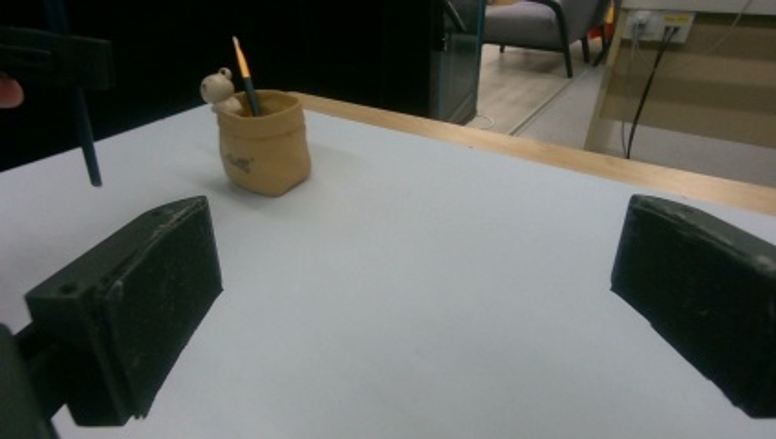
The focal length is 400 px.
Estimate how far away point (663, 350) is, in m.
0.22
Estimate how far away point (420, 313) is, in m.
0.25
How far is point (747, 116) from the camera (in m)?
1.21
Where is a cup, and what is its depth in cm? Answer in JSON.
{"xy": [266, 141], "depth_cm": 33.5}
